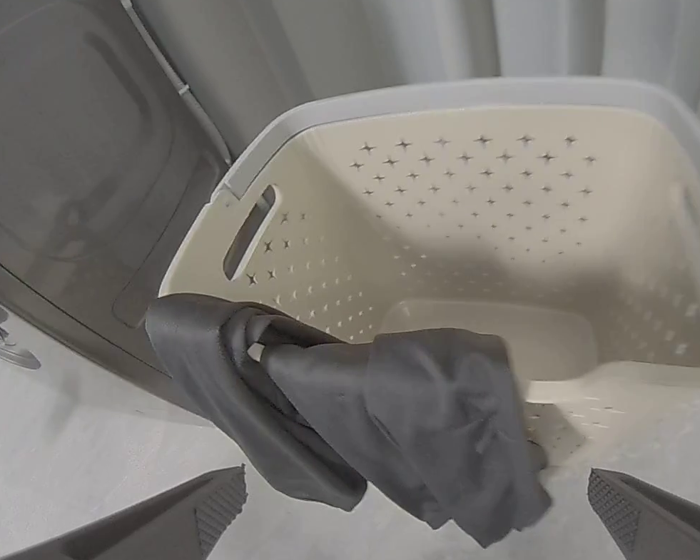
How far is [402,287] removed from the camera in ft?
1.89

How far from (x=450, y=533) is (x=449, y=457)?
292 mm

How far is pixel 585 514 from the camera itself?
334 millimetres

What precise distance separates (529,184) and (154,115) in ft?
1.60

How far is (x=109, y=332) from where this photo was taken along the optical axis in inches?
15.57

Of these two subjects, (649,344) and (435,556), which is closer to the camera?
(649,344)

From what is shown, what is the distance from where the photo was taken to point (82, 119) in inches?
14.45

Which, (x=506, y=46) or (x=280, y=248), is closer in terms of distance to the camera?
(x=280, y=248)

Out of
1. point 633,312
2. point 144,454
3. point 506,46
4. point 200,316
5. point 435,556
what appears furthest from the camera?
point 144,454

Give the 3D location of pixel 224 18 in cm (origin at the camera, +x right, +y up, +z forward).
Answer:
(-23.0, 44.7, 55.4)

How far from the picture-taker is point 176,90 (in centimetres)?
50.4

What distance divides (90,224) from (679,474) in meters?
0.76

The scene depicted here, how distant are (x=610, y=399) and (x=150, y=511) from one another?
0.18 m

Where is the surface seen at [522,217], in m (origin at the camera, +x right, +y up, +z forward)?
(0.190, 0.071, 0.380)

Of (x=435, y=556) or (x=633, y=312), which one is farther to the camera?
(x=435, y=556)

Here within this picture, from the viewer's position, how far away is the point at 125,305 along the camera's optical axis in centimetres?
42.0

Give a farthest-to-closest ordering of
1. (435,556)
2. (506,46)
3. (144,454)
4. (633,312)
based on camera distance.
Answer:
1. (144,454)
2. (506,46)
3. (435,556)
4. (633,312)

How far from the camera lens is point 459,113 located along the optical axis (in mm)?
313

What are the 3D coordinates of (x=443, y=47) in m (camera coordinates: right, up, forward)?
(0.136, 0.366, 0.509)

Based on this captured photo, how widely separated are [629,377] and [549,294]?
385 millimetres

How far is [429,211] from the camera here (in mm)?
428

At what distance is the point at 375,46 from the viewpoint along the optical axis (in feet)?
1.95

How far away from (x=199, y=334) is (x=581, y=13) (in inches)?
25.39
